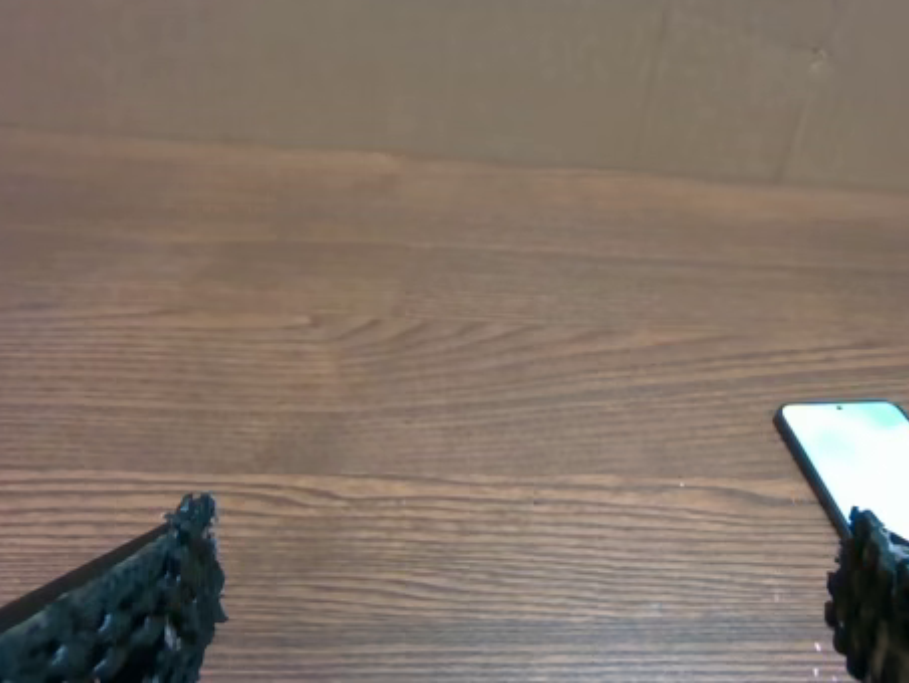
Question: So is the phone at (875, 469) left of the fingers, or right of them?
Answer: right

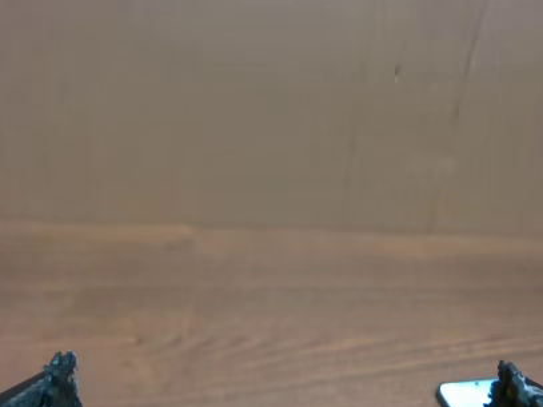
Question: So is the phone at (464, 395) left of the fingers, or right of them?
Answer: right

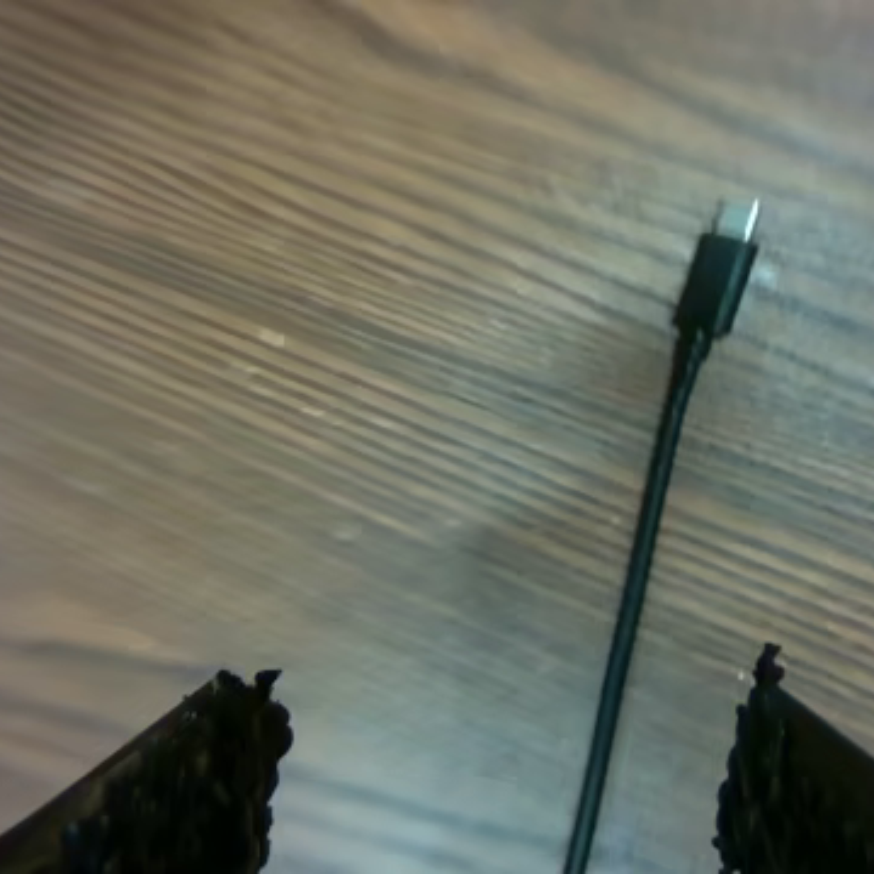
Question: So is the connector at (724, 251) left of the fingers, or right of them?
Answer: right

